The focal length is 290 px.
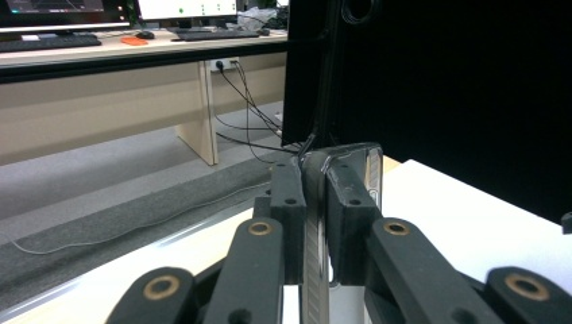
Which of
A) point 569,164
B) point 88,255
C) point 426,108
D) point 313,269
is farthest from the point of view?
point 88,255

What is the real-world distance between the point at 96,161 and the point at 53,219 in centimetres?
55.5

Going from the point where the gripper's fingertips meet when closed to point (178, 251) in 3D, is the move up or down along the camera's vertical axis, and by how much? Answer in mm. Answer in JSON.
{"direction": "down", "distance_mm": 133}

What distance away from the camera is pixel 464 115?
3.421 feet

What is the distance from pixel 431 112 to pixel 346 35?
1.729 ft

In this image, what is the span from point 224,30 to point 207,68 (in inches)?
13.48

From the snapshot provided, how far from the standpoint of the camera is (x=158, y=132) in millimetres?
2278

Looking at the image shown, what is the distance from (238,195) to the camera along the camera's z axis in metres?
1.643

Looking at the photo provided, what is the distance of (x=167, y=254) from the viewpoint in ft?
1.482

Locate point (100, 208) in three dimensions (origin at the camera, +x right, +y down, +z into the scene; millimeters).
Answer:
(-970, 243, 1523)

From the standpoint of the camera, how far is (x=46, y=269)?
1.210 m

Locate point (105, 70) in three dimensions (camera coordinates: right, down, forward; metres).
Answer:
(-0.547, -0.278, 0.884)

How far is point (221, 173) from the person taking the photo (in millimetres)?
1817

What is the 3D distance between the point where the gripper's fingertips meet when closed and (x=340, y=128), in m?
1.488

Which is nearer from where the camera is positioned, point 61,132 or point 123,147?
point 61,132

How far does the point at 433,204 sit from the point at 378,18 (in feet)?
3.092

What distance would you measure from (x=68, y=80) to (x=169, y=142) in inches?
37.06

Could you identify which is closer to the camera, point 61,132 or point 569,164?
point 569,164

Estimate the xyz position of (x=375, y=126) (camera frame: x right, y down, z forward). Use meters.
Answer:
(0.422, -0.169, 1.373)

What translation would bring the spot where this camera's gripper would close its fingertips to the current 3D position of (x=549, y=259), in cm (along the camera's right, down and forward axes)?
(38.5, 13.8, 32.1)

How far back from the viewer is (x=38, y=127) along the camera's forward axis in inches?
49.46

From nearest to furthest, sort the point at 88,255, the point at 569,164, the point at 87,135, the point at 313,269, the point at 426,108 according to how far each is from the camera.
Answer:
the point at 313,269 < the point at 569,164 < the point at 426,108 < the point at 88,255 < the point at 87,135

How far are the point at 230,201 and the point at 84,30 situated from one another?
1168 millimetres

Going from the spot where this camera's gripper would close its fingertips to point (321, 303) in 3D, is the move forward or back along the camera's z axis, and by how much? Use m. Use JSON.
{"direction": "back", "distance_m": 0.021}

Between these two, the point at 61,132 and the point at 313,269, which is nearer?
the point at 313,269

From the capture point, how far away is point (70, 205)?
154.0 cm

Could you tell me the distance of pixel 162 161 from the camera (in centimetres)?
192.8
